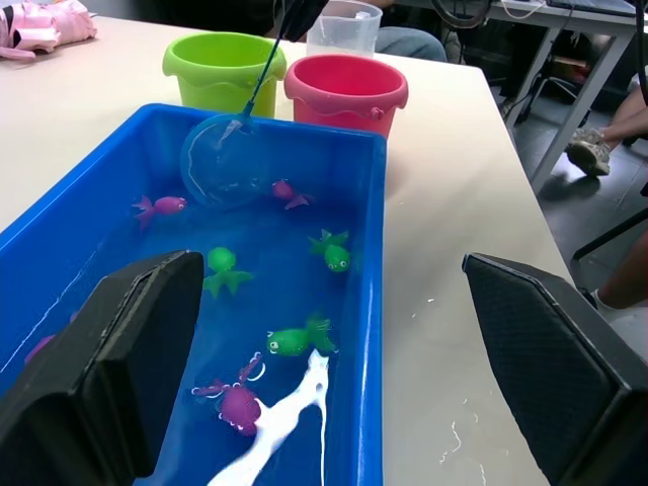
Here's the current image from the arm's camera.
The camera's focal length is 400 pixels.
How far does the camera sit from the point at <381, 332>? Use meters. Close to 0.182m.
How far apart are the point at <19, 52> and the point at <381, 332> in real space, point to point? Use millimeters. Best guess: 713mm.
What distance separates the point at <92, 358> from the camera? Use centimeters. About 5.6cm.
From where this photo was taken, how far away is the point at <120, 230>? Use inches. 11.4in.
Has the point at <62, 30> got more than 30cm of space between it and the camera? Yes
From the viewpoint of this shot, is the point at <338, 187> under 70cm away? Yes
